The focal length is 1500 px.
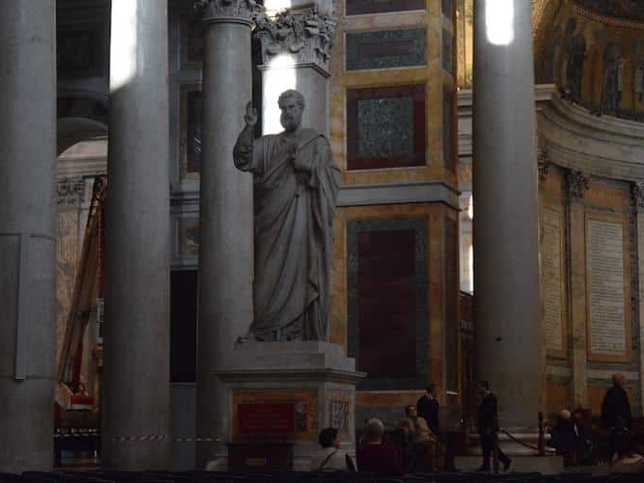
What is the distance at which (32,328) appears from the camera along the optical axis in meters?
13.4

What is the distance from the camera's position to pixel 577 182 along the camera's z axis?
102 ft

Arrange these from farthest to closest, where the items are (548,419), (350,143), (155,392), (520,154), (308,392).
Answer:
(548,419), (350,143), (520,154), (155,392), (308,392)

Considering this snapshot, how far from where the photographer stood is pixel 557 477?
8664mm

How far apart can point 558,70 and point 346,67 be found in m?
10.4

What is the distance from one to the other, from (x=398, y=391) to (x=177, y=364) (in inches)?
134

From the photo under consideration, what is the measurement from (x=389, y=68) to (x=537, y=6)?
29.7ft

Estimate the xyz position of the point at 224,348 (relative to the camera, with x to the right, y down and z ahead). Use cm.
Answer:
(-121, 133, 1863)

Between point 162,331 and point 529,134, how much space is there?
555 cm

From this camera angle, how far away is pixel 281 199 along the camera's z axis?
41.9ft

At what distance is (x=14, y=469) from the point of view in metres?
13.1

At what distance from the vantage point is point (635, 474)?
30.8ft

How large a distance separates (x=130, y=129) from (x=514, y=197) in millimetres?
5086

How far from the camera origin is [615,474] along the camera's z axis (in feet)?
30.5

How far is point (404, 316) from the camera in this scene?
69.4 ft

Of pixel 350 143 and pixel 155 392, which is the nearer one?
pixel 155 392

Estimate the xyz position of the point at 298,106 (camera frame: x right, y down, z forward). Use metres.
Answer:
(-0.20, -1.16, 12.87)

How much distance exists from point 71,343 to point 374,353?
7.76 metres

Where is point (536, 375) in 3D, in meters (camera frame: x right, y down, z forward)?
(2.58, 1.61, 18.02)

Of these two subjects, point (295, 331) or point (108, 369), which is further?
point (108, 369)

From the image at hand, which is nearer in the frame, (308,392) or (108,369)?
(308,392)

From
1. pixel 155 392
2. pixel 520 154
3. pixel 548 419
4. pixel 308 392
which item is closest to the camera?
pixel 308 392

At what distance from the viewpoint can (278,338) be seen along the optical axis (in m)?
12.7
